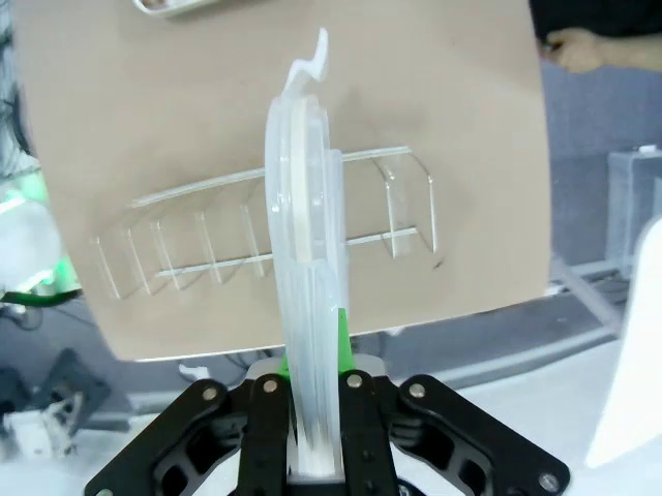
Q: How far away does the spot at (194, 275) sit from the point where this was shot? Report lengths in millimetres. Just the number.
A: 418
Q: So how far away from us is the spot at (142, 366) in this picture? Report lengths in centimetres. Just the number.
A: 157.1
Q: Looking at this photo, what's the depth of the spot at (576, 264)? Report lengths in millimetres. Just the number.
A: 1400
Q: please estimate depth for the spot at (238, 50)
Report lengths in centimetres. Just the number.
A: 32.2
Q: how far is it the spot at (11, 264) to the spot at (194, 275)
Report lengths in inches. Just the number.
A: 14.0
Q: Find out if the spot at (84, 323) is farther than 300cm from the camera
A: No
